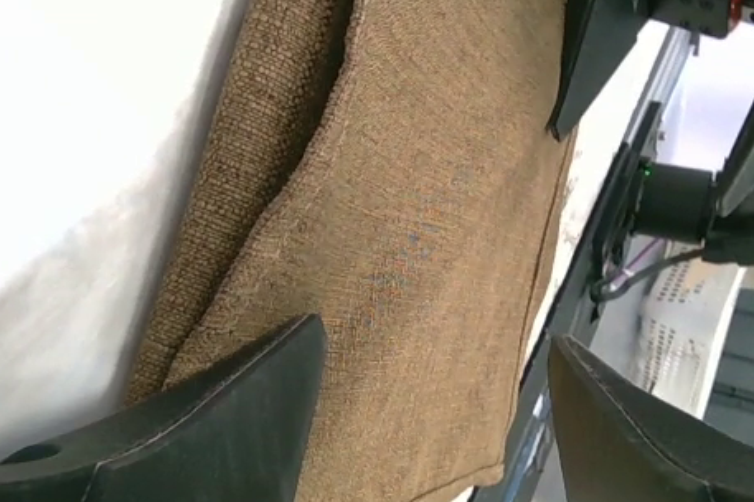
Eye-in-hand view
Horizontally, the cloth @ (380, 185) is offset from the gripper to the left.
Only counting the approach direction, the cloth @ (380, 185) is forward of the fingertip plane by 4.1 centimetres.
